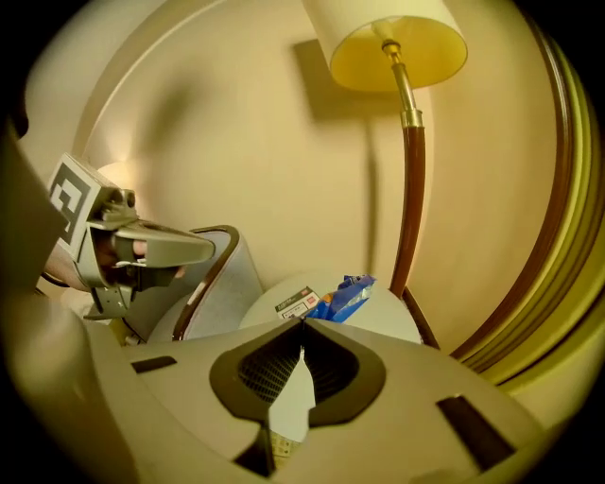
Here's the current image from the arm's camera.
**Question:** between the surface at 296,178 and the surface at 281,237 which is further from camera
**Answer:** I think the surface at 281,237.

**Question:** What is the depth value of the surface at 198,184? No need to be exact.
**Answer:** 66 centimetres.

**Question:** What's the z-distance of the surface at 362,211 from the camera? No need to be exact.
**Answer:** It's roughly 69 centimetres from the lens.

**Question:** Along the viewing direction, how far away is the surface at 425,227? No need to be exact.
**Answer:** Approximately 69 centimetres.

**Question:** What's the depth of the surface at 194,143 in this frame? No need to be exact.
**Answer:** It's 54 centimetres away.

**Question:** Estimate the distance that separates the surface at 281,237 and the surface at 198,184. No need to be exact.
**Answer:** That's roughly 57 centimetres.

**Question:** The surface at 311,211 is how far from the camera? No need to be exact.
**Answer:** It's roughly 71 centimetres from the lens.

